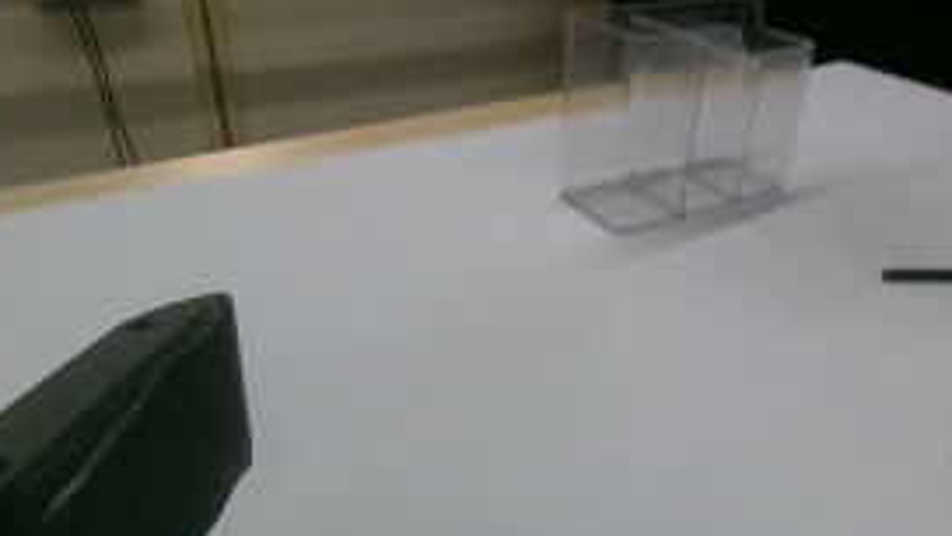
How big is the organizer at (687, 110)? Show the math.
Actual size: about 11.9 cm
Edges: (686, 1), (686, 211)
Size in the image = 211 - 1 = 210 px
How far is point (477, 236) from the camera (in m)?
0.382
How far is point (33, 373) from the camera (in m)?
0.278
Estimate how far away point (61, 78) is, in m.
1.281
